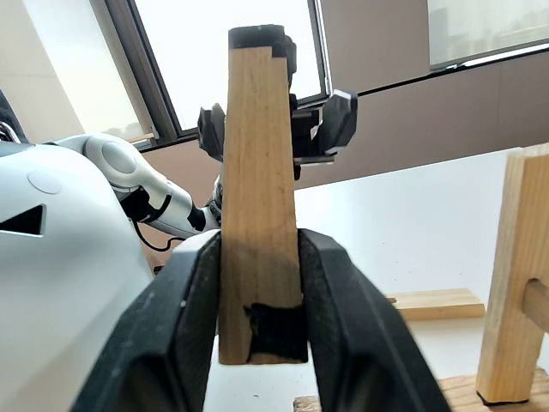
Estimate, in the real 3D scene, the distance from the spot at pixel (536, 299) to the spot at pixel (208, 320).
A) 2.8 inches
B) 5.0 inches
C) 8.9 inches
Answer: C
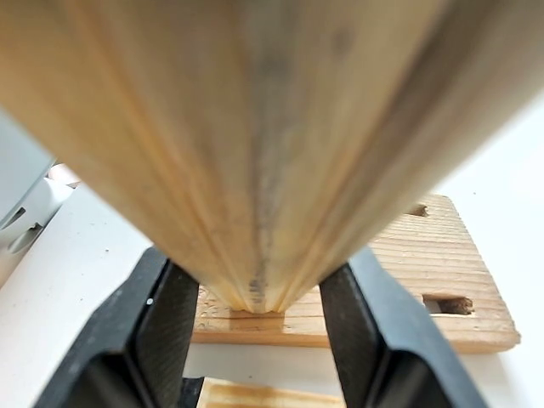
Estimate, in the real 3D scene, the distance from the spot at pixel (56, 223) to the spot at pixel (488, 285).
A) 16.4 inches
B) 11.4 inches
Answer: B
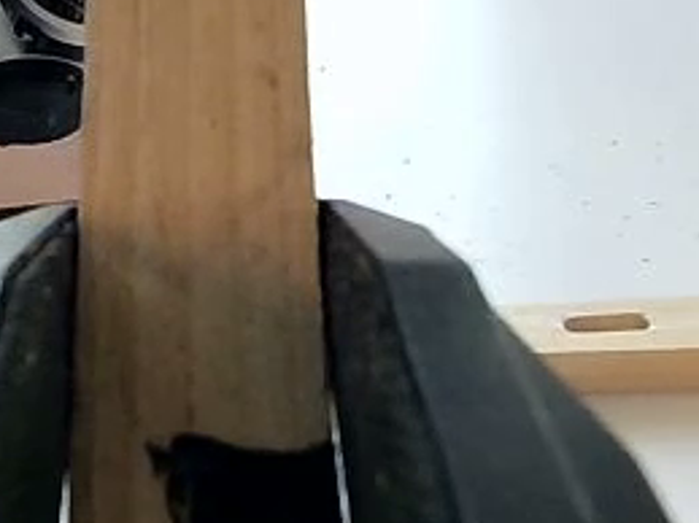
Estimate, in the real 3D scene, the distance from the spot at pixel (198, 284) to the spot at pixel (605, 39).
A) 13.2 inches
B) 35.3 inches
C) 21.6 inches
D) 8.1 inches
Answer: C
